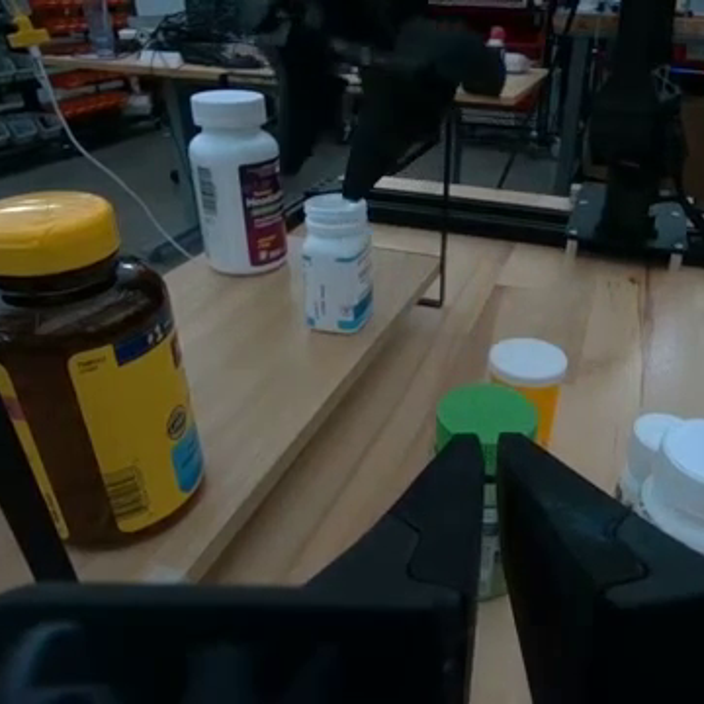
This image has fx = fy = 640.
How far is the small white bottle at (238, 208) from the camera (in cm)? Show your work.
Real span ≈ 13.3 cm
Edge pixels: (228, 91), (245, 274)
Apparent span = √((245 − 228)² + (274 − 91)²) = 184 px
Depth = focal length × real span ÷ apparent span = 640 × 13.3 ÷ 184 = 46.3 cm
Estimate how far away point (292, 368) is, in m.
0.39
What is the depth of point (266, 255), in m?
0.50
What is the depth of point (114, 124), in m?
3.73
